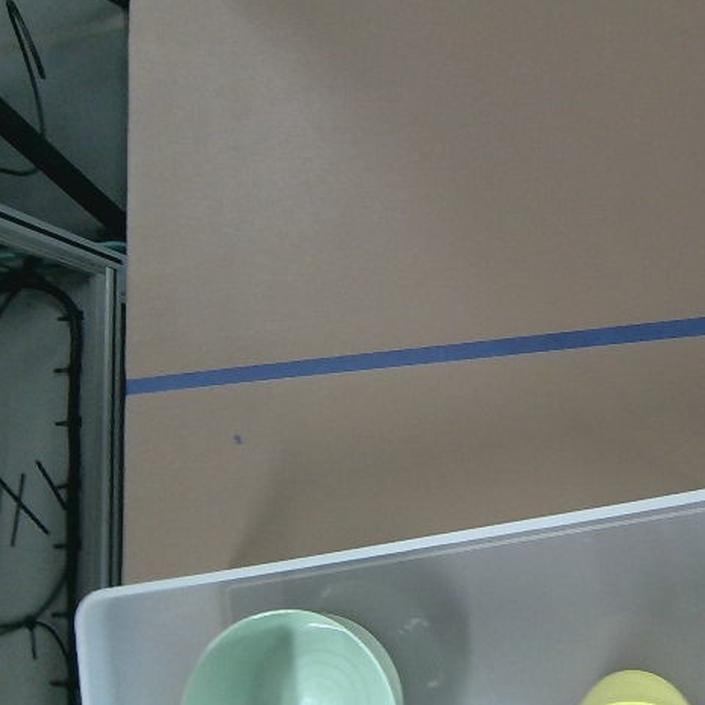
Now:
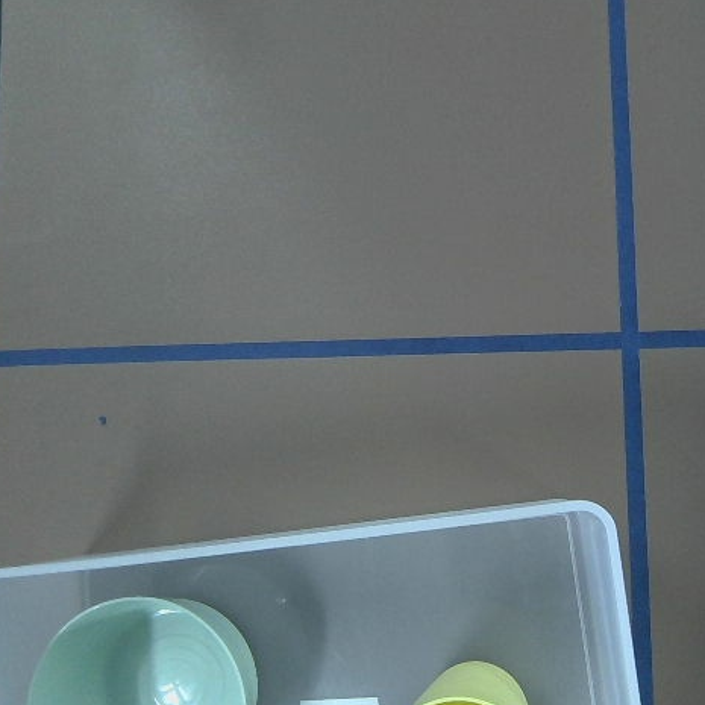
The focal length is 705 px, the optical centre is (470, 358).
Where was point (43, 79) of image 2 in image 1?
[169, 118]
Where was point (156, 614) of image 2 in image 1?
[301, 629]
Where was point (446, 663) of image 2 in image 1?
[598, 673]
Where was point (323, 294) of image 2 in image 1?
[447, 297]
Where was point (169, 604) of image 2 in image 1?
[315, 616]
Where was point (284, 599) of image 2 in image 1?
[426, 611]
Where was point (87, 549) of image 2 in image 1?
[228, 566]
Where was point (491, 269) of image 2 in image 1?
[618, 256]
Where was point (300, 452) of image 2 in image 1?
[434, 458]
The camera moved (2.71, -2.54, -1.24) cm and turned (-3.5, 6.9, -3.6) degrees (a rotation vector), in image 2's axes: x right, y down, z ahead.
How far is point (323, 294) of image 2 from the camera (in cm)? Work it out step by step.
Match in image 1: (447, 297)
Lens distortion: small
Corrected for the turn = (447, 297) rotated by (3.5, -6.9, 3.6) degrees = (366, 248)
Parallax in y = 248 - 294 = -46 px
Pixels from centre = 248 - 358 = -110 px
Depth = (focal length · move down - pixels from centre · move ahead) / parallax = (705 · (-2.54) - (-110) · (-1.24)) / (-46) = (-1790.7 - 136.4) / (-46) = -1927.1 / (-46) = 41.9 cm
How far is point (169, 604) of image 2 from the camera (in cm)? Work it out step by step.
Match in image 1: (315, 616)
Lens distortion: small
Corrected for the turn = (315, 616) rotated by (3.5, -6.9, 3.6) degrees = (212, 563)
Parallax in x = 212 - 169 = 43 px
Pixels from centre = 212 - 470 = -258 px
Depth = (focal length · move right - pixels from centre · move ahead) / parallax = (705 · 2.71 - (-258) · (-1.24)) / 43 = (1910.55 - 319.92) / 43 = 1590.63 / 43 = 37.0 cm
